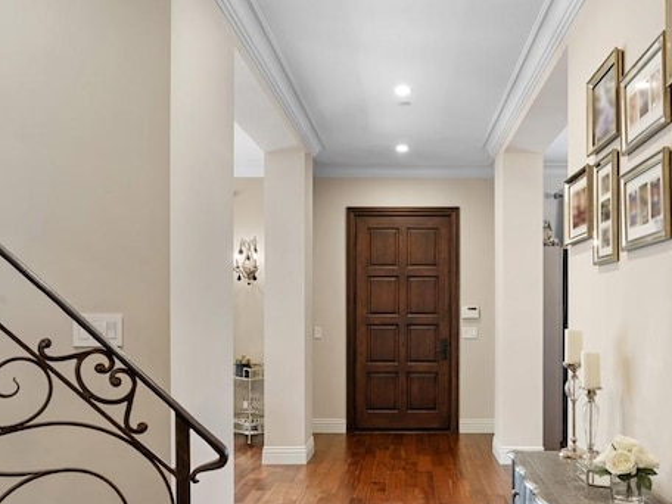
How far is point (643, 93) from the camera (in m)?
1.950
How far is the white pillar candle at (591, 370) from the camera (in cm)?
215.8
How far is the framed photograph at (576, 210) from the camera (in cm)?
280.1
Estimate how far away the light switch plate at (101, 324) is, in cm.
212.5
